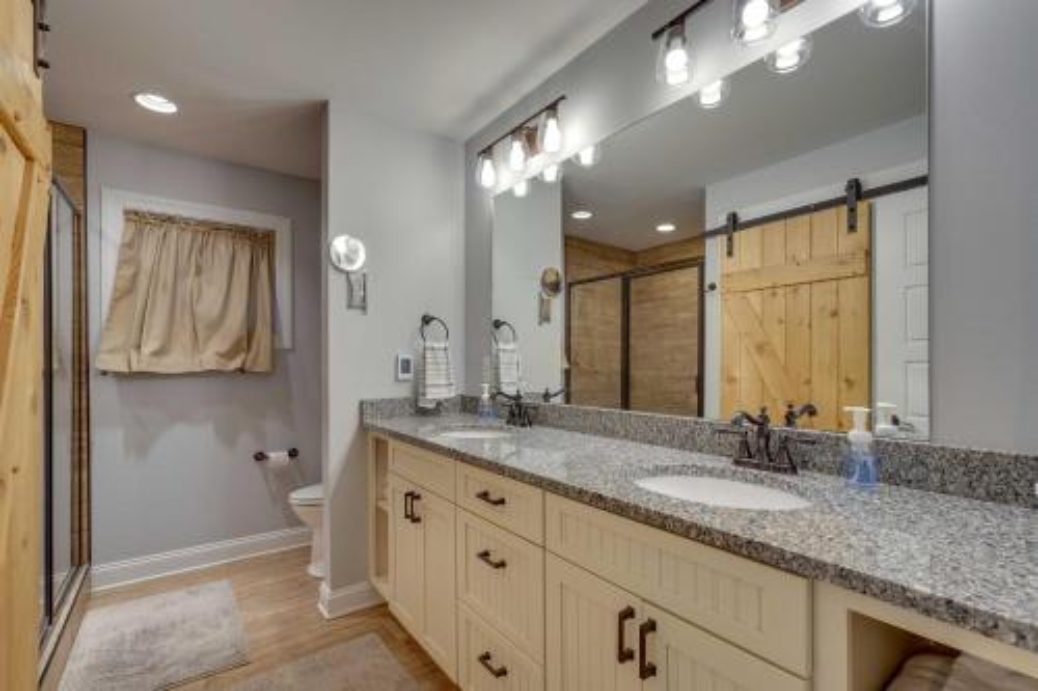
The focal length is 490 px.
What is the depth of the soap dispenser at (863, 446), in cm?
109.9
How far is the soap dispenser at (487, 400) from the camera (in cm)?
239.1
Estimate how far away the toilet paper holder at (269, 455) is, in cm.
289.1
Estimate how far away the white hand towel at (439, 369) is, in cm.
243.2
